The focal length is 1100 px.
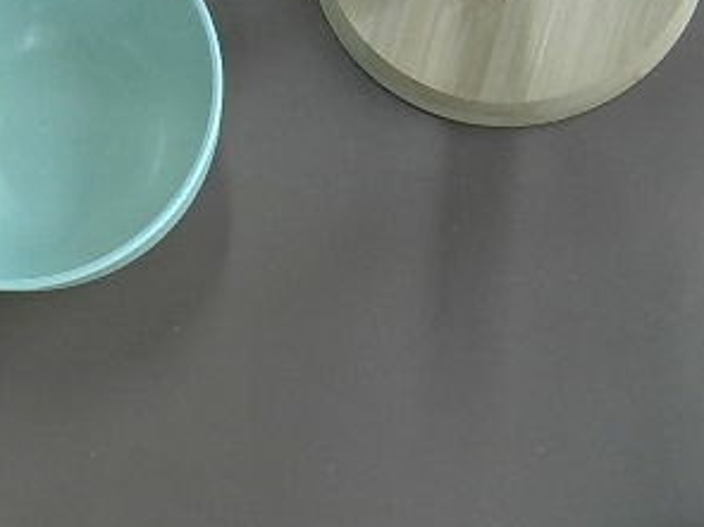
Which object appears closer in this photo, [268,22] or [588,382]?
[588,382]

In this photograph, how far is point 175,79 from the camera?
39.7cm

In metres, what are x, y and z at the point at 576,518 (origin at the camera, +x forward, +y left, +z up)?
(0.382, -0.079, -0.090)

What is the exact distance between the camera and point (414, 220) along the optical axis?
0.41 metres

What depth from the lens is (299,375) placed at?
400 mm

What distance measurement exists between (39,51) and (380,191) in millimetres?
137

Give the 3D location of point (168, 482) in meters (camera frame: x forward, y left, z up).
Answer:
(0.394, 0.067, -0.079)

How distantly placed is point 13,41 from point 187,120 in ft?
0.26

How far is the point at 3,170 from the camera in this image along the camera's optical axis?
0.42 m

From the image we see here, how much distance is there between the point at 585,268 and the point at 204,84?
150mm

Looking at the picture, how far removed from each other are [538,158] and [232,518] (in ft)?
0.57

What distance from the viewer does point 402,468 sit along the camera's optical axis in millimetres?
390

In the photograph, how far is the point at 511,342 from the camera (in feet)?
1.31

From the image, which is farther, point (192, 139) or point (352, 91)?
point (352, 91)

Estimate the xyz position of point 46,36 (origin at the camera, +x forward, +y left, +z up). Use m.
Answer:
(0.418, 0.112, 0.083)

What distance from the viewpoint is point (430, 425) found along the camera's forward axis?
1.290 feet

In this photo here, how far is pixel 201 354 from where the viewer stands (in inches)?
15.93

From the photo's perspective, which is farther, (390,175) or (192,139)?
(390,175)

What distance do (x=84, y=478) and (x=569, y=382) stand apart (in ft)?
0.59

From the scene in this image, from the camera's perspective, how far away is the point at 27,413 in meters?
0.40

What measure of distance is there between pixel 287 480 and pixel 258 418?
0.082 feet

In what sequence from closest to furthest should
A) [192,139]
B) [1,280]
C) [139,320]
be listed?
1. [1,280]
2. [192,139]
3. [139,320]

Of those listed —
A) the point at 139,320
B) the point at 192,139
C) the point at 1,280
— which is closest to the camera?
the point at 1,280
